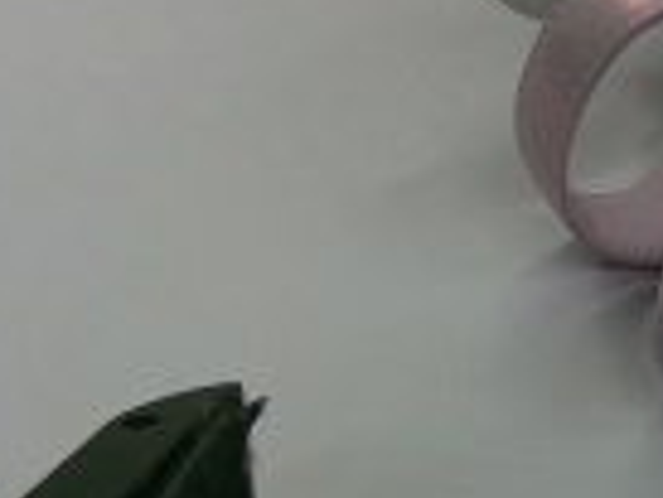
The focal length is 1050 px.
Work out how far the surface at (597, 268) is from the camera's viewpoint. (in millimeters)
199 mm

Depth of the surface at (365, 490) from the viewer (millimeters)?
169 mm

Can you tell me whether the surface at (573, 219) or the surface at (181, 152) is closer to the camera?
the surface at (573, 219)

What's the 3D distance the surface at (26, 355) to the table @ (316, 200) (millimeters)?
62 mm

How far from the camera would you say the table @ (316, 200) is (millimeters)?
223 mm

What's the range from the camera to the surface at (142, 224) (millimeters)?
224 mm

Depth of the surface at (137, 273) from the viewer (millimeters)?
214 mm

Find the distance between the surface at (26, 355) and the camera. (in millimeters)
201 mm

